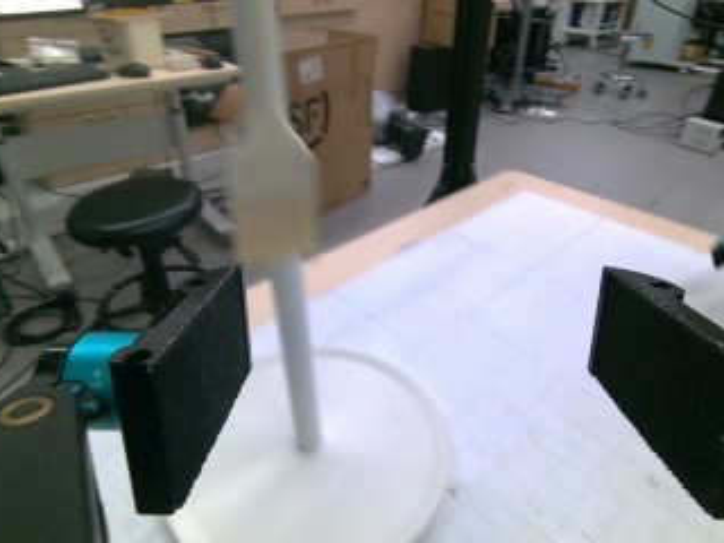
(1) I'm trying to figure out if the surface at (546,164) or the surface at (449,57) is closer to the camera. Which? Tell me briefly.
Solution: Closer: the surface at (546,164)
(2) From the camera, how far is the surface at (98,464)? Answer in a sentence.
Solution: It's roughly 0.36 m from the lens.
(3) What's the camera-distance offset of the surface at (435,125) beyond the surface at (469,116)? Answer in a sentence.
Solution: The surface at (435,125) is 1.54 m farther back.
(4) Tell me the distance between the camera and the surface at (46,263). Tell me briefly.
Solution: Estimated at 1.61 m.
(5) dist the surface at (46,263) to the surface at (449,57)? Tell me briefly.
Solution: Around 2.64 m, point to point.
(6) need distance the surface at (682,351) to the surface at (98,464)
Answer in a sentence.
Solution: The distance is about 0.39 m.
